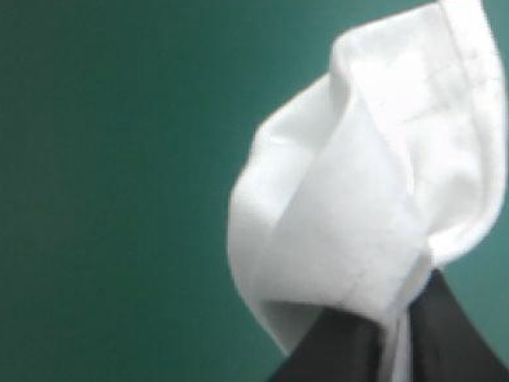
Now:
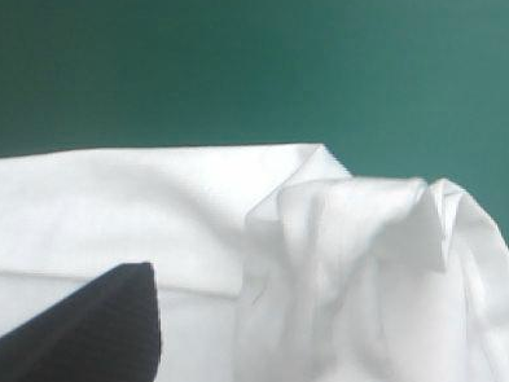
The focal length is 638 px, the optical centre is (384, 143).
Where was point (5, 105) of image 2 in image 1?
[140, 19]
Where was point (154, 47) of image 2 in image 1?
out of view
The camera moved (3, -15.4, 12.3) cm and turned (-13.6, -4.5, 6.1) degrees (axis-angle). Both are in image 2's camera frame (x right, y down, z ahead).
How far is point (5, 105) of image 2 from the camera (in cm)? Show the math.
Same point in image 1: (140, 19)
Lens distortion: small
With the camera's turn undone = (140, 19) rotated by (13.6, 4.5, -6.1) degrees = (160, -116)
Parallax in y = -116 - 105 = -221 px
Pixels from centre = -116 - 143 = -259 px
Depth = (focal length · move down - pixels from centre · move ahead) / parallax = (638 · (-15.4) - (-259) · 12.3) / (-221) = (-9825.2 - (-3185.7)) / (-221) = -6639.5 / (-221) = 30.0 cm
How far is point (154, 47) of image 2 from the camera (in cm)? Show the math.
Same point in image 1: out of view, so can't triangulate
Depth by eye ≈ 30.0 cm
